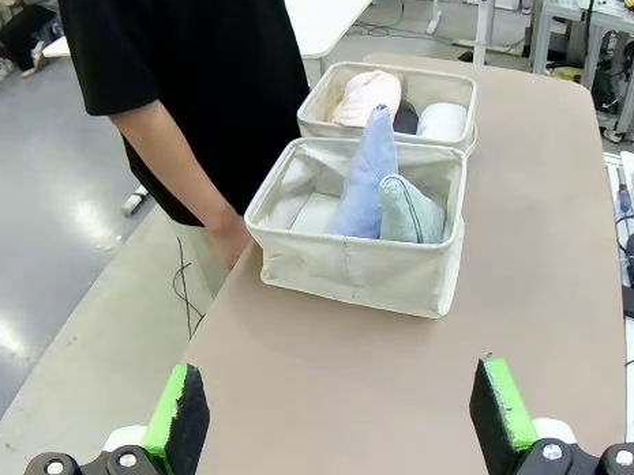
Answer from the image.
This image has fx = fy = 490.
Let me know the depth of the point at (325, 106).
Around 90.2 centimetres.
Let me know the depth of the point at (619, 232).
Around 93.5 centimetres.
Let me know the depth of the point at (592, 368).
Around 57.9 centimetres.
